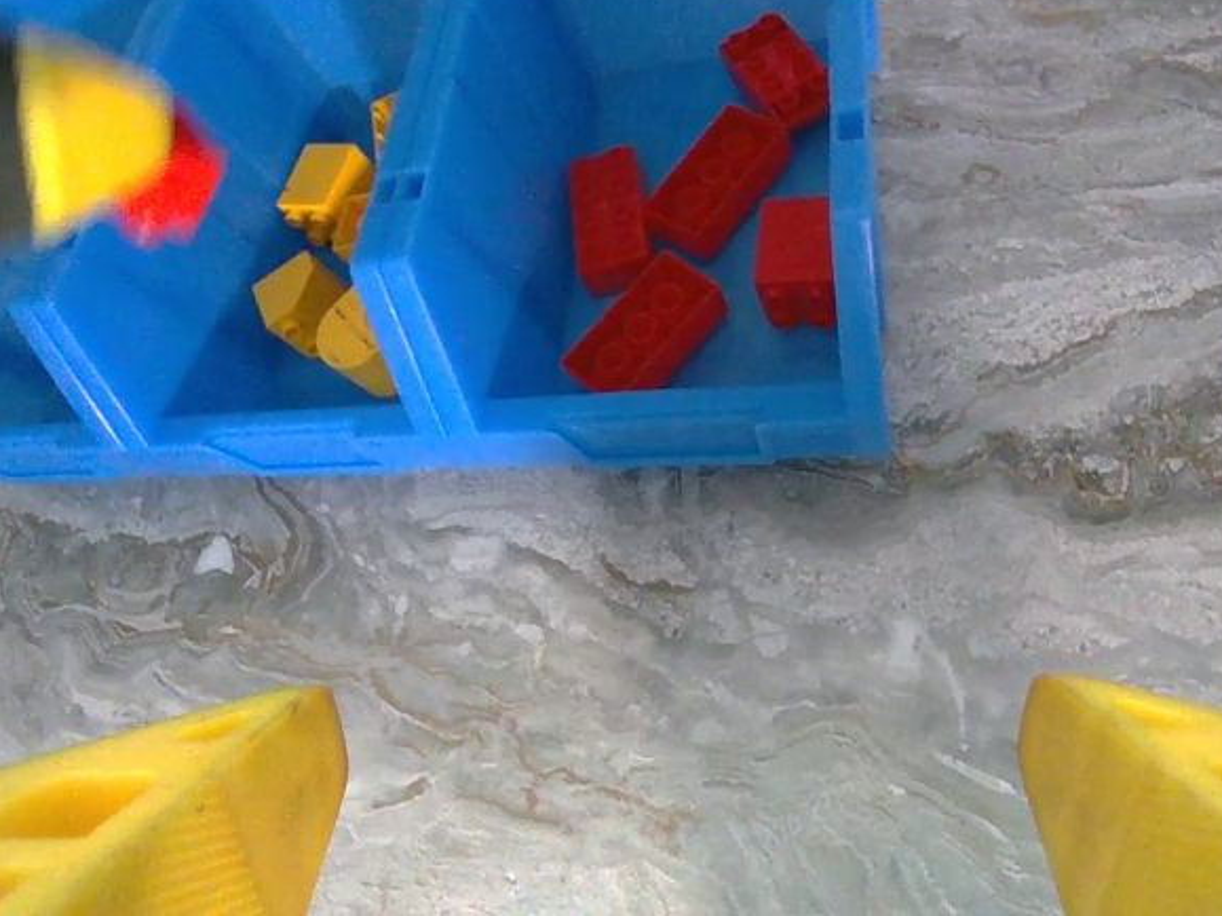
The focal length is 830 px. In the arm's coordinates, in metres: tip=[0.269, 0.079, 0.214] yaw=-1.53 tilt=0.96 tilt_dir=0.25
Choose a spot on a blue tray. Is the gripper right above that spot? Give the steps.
Blue tray: at (629, 425)
Where the gripper would land: (862, 795)
Offset right in the picture ~ -0.057 m
Offset up in the picture ~ 0.113 m
Picture right, in the arm's axes = (cos(yaw), sin(yaw)) = (cos(-1.53), sin(-1.53)) = (0.041, -0.999)
Picture up, in the arm's axes = (-sin(yaw), cos(yaw)) = (0.999, 0.041)
Move = offset right * picture right + offset up * picture up = -0.057 * (0.041, -0.999) + 0.113 * (0.999, 0.041) = (0.111, 0.062) m
Target = tip + move = (0.269, 0.079) + (0.111, 0.062) = (0.380, 0.141) m
Distance to move = sqrt(0.111**2 + 0.062**2) = 0.127 m
Lined up (within 0.02 m)? 0.127 >= 0.02, so no
